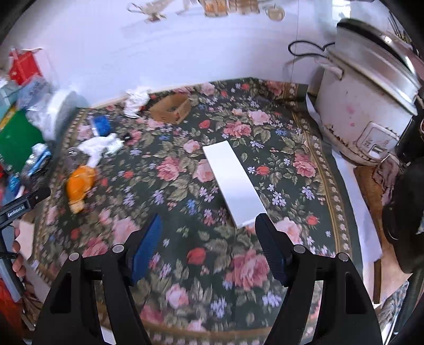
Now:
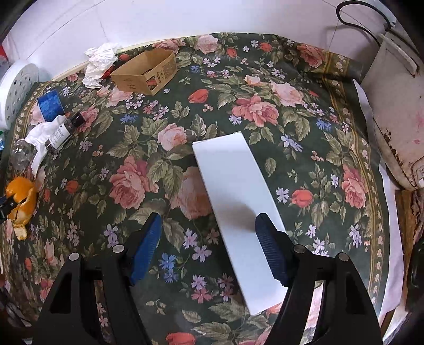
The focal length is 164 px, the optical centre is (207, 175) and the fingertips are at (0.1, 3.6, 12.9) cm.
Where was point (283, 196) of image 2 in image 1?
[252, 170]
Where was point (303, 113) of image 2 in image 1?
[267, 127]
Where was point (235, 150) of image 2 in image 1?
[224, 149]
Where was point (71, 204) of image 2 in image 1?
[128, 183]
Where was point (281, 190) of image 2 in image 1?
[250, 167]
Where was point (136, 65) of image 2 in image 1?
[164, 104]
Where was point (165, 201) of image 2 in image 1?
[189, 175]
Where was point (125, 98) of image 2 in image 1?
[159, 125]
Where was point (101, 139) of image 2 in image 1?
[147, 149]
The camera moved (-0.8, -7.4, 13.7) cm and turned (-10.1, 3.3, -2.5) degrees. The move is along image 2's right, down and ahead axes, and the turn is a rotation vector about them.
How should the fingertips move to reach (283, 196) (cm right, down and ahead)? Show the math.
Same point in image 1: (252, 170)
Lens distortion: small
With the camera's turn undone = (252, 170) rotated by (10.1, -3.3, 2.5) degrees = (244, 143)
Parallax in y = 143 - 196 = -53 px
Pixels from centre = 143 - 175 = -32 px
Depth = (focal length · move down - pixels from centre · move ahead) / parallax = (164 · (-7.4) - (-32) · 13.7) / (-53) = (-1213.6 - (-438.4)) / (-53) = -775.2 / (-53) = 14.6 cm
Right of the camera ≈ 7.4 cm
Down from the camera ≈ 2.1 cm
From the fingertips = (right, down, depth) - fingertips = (7.4, 2.1, 14.6) - (0.1, 3.6, 12.9) = (7.3, -1.5, 1.7) cm
Is that point where the fingertips would close? no
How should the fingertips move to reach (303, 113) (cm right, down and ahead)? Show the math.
Same point in image 1: (267, 127)
Lens distortion: too large to triangulate
Estimated depth ≈ 17.9 cm
Right of the camera ≈ 12.7 cm
Down from the camera ≈ -8.3 cm
From the fingertips = (right, down, depth) - fingertips = (12.7, -8.3, 17.9) - (0.1, 3.6, 12.9) = (12.6, -11.9, 5.0) cm
Is that point where the fingertips would close? no
